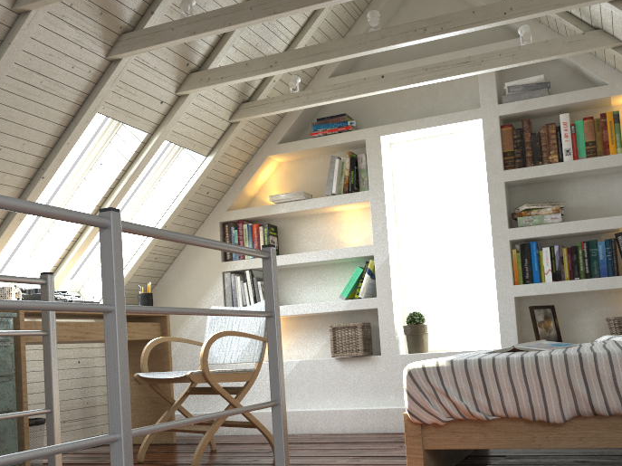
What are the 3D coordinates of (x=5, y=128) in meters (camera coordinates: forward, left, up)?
(3.40, 1.32, 0.45)

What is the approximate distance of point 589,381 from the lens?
8.46 ft

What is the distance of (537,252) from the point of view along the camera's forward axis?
454 cm

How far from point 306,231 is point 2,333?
10.0ft

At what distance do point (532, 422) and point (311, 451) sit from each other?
5.17 ft

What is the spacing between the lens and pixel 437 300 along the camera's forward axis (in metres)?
5.04

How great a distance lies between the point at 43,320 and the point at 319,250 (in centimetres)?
282

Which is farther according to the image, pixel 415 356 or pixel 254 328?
pixel 415 356

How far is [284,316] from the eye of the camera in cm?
507

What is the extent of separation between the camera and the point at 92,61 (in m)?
3.54

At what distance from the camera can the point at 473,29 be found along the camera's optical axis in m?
3.64

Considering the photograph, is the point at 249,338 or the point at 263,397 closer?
the point at 249,338

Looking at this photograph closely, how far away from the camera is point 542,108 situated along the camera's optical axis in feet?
15.1

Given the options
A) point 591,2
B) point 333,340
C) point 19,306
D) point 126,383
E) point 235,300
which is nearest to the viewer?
point 19,306

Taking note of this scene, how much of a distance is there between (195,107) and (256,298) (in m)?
1.37

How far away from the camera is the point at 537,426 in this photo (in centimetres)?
268

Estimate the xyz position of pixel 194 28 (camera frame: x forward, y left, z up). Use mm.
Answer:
(3430, 498, 864)

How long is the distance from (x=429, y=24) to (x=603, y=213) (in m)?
1.65

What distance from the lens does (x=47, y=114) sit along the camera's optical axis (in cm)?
354

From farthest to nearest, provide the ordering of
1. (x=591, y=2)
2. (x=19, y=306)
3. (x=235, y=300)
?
1. (x=235, y=300)
2. (x=591, y=2)
3. (x=19, y=306)

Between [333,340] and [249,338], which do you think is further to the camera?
[333,340]

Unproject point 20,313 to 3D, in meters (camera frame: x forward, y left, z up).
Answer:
(3.58, 1.34, -0.37)

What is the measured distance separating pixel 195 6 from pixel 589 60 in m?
2.18
